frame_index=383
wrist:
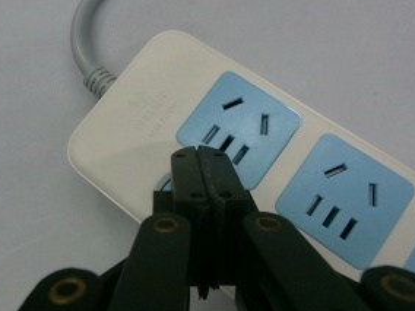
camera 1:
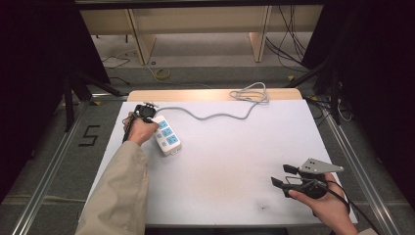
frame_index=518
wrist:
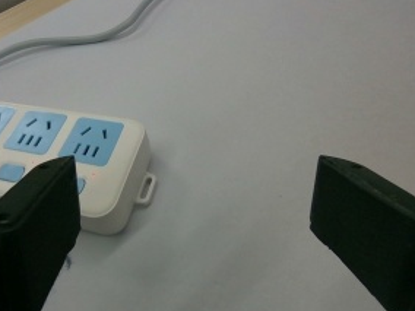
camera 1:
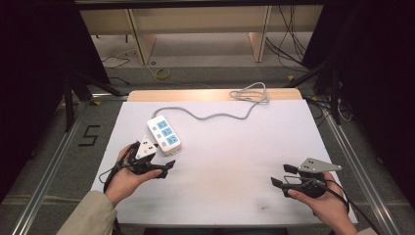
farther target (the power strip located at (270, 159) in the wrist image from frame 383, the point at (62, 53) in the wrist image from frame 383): point at (62, 53) in the wrist image from frame 383
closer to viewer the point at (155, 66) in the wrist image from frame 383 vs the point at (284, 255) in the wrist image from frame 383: point at (284, 255) in the wrist image from frame 383
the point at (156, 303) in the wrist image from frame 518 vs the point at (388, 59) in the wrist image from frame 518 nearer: point at (156, 303) in the wrist image from frame 518
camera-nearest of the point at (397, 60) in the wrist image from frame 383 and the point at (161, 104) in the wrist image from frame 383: point at (161, 104) in the wrist image from frame 383
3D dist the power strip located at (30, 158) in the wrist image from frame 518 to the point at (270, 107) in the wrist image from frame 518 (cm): 18
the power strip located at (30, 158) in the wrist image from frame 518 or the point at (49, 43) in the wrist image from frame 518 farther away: point at (49, 43) in the wrist image from frame 518
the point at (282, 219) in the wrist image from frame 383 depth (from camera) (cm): 7
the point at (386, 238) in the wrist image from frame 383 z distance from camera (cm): 11
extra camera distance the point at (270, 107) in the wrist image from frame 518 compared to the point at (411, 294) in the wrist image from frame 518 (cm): 17
